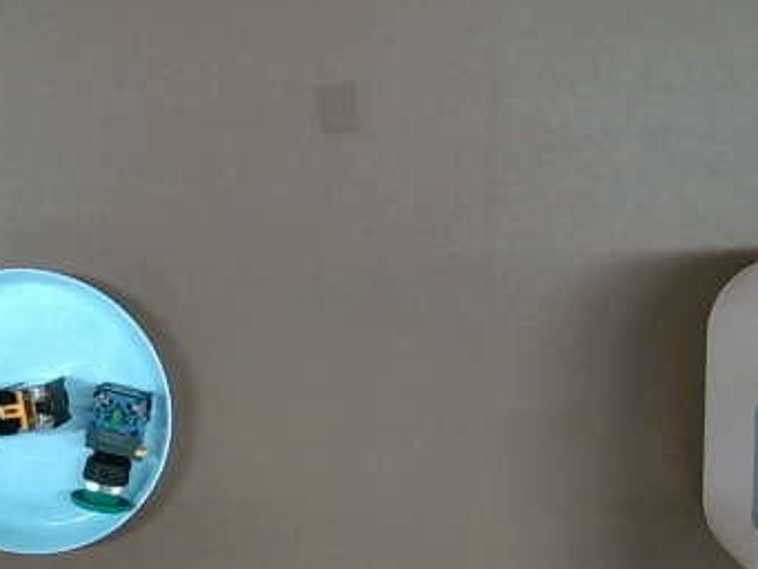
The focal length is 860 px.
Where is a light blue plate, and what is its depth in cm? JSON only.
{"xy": [18, 325], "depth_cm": 55.5}
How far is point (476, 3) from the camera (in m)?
0.522
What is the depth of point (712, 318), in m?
0.530
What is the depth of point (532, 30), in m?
0.523
